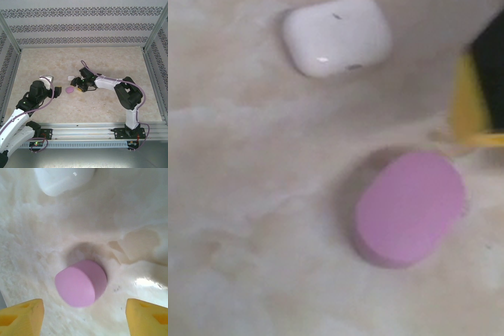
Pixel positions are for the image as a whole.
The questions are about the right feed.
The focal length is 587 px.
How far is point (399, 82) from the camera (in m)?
0.336
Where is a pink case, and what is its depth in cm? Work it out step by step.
Pixel: (411, 204)
Opposite edges: (369, 259), (447, 158)
Apparent span = sqrt((447 - 369)^2 + (259 - 158)^2) = 128 px
True span: about 6.3 cm
Depth = focal length * true span / apparent span = 587 * 6.3 / 128 = 28.9 cm
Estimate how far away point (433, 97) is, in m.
0.333
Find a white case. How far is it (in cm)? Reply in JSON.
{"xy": [336, 37], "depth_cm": 32.5}
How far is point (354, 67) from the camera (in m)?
0.328
